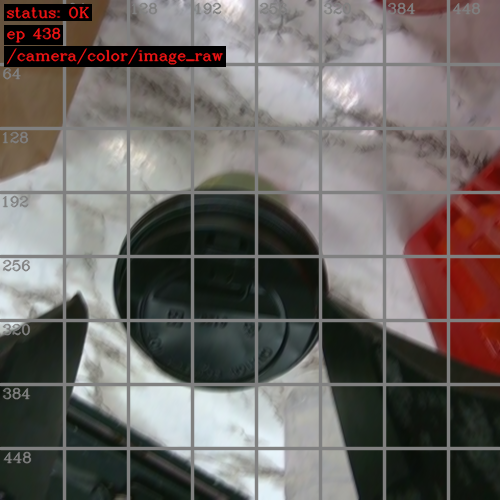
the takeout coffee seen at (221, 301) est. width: 0.084 m
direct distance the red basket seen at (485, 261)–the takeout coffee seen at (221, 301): 0.114 m
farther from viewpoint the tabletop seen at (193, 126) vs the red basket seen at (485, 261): The tabletop
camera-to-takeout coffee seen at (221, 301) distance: 0.158 m
